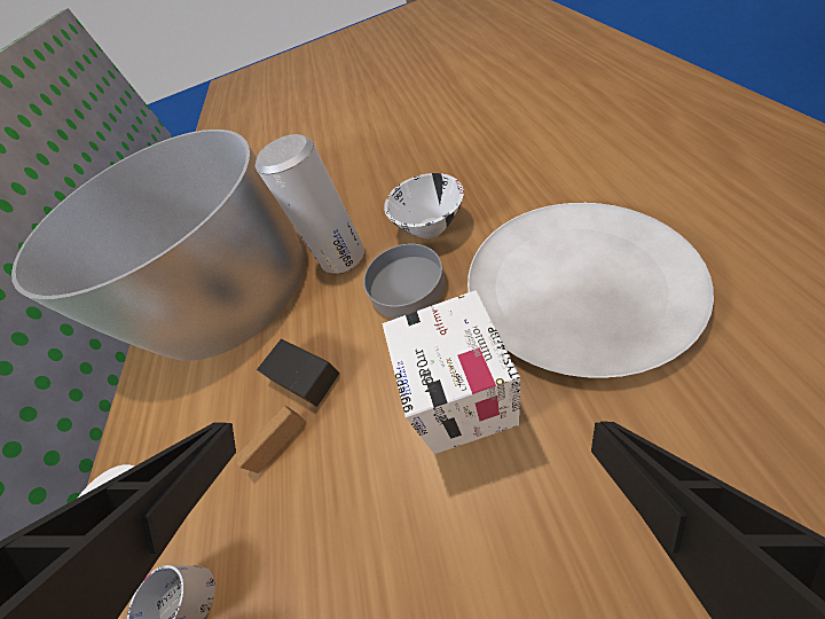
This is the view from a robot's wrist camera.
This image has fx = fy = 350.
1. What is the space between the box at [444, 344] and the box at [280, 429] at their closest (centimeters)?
around 10 cm
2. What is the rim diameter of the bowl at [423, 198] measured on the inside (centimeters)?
around 8 cm
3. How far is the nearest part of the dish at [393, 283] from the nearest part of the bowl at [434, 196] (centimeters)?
around 1 cm
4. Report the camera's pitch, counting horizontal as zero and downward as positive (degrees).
around 52 degrees
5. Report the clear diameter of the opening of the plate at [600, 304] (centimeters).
around 18 cm
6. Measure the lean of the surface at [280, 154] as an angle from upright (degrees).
around 90 degrees
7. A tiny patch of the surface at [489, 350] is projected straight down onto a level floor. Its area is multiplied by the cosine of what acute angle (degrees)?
around 0 degrees
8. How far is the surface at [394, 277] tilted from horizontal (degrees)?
around 0 degrees
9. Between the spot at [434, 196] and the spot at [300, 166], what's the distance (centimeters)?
around 16 cm
